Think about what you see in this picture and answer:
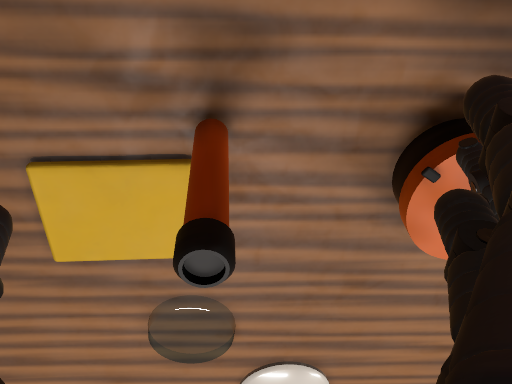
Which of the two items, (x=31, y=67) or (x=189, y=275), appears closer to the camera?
(x=189, y=275)

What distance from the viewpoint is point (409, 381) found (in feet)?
1.822

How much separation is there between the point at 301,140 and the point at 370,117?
5.6 cm

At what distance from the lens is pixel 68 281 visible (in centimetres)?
43.7

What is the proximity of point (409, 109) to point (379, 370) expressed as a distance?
1.077 feet

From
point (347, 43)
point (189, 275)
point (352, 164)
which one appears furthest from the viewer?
point (352, 164)

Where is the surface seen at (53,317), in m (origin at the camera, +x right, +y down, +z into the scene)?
(-0.202, 0.125, 0.462)

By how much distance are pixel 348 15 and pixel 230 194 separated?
0.549 feet

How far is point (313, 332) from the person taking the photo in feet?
1.629

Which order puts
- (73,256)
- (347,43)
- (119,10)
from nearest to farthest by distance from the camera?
(119,10) → (347,43) → (73,256)

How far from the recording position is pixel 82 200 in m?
0.375

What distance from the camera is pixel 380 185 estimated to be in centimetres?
39.5

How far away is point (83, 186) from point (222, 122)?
0.122 m

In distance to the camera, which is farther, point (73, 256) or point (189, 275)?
point (73, 256)

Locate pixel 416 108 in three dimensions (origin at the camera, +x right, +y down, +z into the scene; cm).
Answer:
(12.4, -6.4, 35.7)

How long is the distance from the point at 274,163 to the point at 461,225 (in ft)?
0.835

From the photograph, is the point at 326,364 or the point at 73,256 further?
the point at 326,364

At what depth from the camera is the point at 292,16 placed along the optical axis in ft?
1.032

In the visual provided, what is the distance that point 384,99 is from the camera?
35.2 cm

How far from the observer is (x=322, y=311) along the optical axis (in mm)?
479

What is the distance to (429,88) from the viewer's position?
0.349 metres

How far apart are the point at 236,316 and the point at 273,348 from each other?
0.067 metres

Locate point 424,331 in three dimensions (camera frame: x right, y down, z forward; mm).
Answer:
(184, 152, 506)
